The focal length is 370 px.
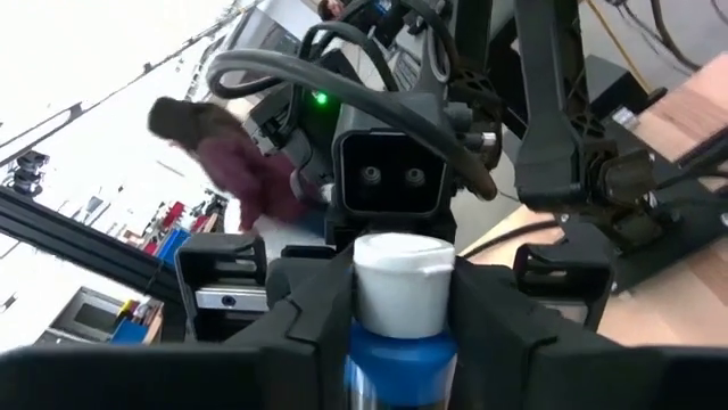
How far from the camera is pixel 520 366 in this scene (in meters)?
0.064

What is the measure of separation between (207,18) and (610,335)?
5245 millimetres

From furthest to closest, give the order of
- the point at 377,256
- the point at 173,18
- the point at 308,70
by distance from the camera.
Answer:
1. the point at 173,18
2. the point at 308,70
3. the point at 377,256

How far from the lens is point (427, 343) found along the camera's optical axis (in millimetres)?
88

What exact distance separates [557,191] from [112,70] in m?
4.468

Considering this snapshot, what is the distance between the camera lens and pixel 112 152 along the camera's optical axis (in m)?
3.704

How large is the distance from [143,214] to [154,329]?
153.0cm

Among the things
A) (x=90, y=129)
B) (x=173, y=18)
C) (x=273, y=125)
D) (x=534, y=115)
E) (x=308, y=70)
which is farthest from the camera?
(x=173, y=18)

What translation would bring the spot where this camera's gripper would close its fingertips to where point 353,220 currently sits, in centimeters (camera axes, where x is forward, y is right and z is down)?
(5.8, -1.5, -1.3)

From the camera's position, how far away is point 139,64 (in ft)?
12.627

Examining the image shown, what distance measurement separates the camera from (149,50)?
12.871 feet

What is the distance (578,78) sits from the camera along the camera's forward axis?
310 millimetres

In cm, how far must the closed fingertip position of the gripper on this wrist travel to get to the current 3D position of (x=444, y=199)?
6.4

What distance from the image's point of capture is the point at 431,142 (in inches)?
4.64

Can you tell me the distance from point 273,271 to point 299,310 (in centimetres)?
7.6

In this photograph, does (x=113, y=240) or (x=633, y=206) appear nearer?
(x=633, y=206)

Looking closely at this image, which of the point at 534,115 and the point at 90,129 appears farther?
the point at 90,129

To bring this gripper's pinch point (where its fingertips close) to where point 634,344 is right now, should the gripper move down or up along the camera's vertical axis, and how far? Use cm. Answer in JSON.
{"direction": "down", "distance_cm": 10.8}

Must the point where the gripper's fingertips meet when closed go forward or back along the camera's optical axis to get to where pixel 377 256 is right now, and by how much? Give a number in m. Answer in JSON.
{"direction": "back", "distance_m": 0.023}

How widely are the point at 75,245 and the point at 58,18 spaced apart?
13.344ft

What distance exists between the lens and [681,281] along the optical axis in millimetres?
333

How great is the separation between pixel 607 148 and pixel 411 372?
299mm

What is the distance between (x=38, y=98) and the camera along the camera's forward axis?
3147mm

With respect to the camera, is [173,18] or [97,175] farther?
[173,18]

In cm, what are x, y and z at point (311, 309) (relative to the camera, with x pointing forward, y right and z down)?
(7.1, -1.0, 1.9)

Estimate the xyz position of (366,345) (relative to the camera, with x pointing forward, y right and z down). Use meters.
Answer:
(0.087, 0.001, 0.033)

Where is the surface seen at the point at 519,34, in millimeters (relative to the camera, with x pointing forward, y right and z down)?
(323, 138, -153)
